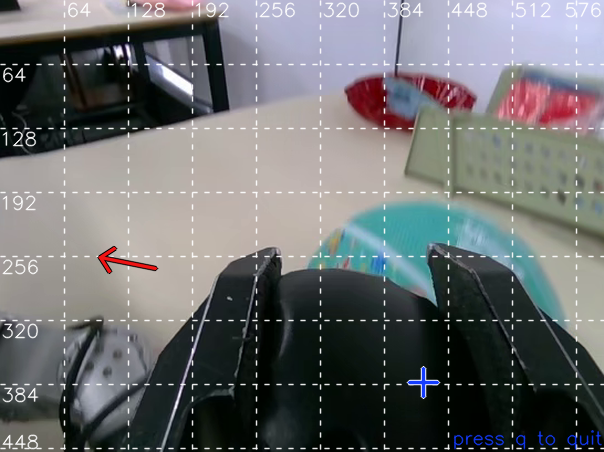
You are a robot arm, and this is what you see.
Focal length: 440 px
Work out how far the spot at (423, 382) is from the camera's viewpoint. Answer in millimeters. 66mm
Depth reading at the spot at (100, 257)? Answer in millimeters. 496mm
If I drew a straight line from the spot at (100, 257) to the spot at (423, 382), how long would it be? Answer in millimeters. 499mm
